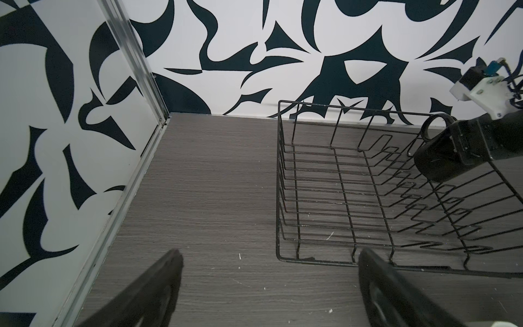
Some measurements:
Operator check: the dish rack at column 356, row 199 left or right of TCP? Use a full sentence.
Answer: The lateral correction needed for the dish rack is to the right.
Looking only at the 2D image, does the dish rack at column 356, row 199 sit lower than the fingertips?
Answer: No.
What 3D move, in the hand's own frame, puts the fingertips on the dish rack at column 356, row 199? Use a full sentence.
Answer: Measured from the fingertips in gripper coordinates, the dish rack at column 356, row 199 lies 21.3 centimetres right, 18.8 centimetres down and 27.9 centimetres forward.
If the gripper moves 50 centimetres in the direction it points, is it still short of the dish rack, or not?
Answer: no
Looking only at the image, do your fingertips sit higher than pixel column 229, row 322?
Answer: Yes.
